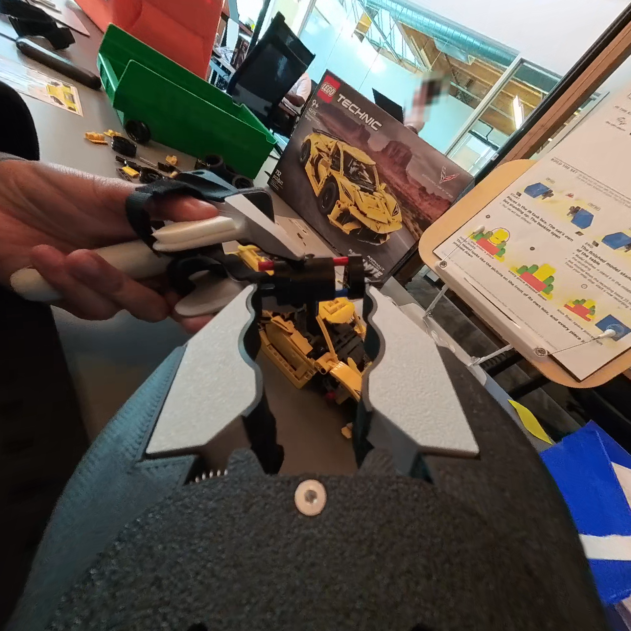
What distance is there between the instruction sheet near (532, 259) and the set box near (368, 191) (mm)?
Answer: 318 millimetres.
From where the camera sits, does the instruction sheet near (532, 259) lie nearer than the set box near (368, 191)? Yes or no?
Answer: Yes.
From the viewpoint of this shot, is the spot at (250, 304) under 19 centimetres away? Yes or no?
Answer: Yes.
